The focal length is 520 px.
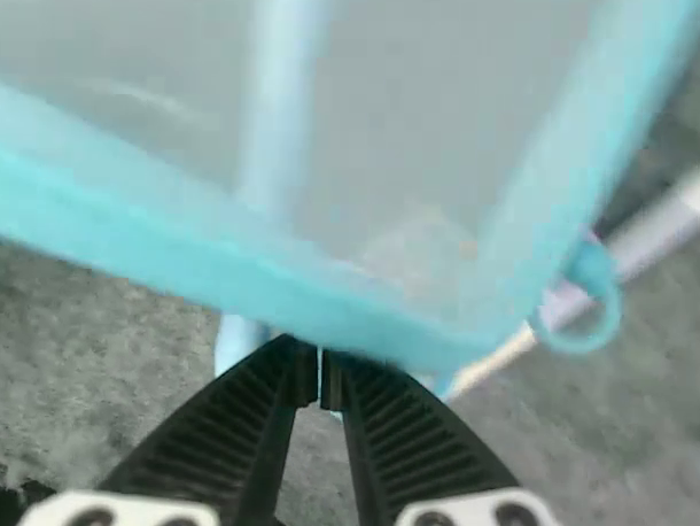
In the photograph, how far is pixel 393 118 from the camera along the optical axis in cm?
15.8

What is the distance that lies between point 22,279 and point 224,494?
0.155 metres

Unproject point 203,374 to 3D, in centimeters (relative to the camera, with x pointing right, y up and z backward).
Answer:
(-5.8, -4.4, -20.7)

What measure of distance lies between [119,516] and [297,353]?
0.178 feet

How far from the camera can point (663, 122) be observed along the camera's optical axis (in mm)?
166

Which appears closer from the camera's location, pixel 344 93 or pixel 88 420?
pixel 344 93

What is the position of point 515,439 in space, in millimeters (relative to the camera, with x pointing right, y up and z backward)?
(69, -73, -214)

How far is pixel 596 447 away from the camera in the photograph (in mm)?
214

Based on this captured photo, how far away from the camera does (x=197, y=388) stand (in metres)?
0.209

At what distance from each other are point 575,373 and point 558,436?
1.22 inches

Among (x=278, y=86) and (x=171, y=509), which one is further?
(x=278, y=86)

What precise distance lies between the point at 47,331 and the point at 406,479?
0.562ft

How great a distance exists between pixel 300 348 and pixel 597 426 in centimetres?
15.0

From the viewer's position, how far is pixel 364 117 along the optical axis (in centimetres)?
15.8

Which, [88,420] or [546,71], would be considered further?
[88,420]

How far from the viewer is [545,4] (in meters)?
0.156

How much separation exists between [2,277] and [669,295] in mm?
245

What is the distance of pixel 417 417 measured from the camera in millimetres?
100

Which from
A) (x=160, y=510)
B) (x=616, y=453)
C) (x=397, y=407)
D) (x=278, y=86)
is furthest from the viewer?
(x=616, y=453)

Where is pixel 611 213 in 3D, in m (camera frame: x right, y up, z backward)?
(0.090, 0.017, -0.178)

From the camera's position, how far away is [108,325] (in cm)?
20.0

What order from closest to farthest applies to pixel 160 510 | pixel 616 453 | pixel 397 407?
pixel 160 510, pixel 397 407, pixel 616 453

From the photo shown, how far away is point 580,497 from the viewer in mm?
225
